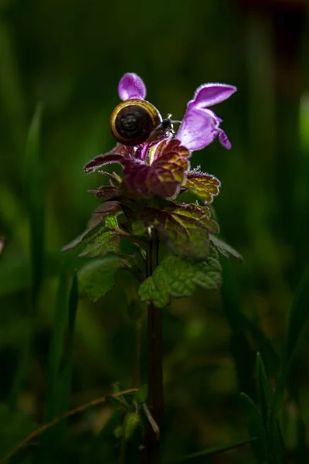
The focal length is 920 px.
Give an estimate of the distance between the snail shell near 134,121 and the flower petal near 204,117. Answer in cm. approx 1.2 centimeters
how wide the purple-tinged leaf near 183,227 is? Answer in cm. Approximately 1.1 centimeters.
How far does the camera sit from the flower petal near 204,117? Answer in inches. Estimated at 5.4 inches.
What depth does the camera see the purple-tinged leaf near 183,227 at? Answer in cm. Its depth is about 13.6 centimeters.
